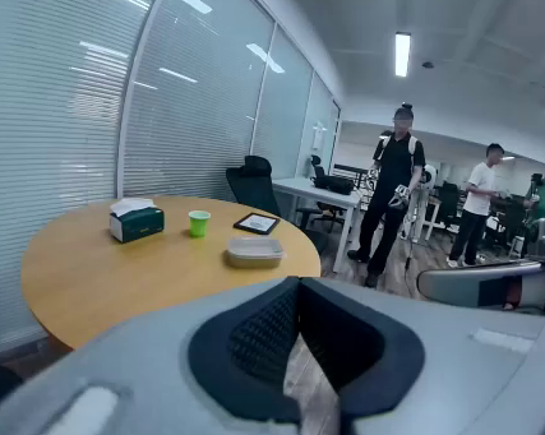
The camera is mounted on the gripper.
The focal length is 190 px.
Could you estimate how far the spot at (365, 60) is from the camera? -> 9.0 ft.
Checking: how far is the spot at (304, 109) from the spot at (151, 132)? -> 7.0 ft.
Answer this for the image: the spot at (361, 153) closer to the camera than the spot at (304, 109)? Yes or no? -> No.
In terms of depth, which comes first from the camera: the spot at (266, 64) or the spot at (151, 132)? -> The spot at (151, 132).
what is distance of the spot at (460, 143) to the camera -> 9.8 ft.
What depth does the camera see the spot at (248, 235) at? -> 2.5 ft.
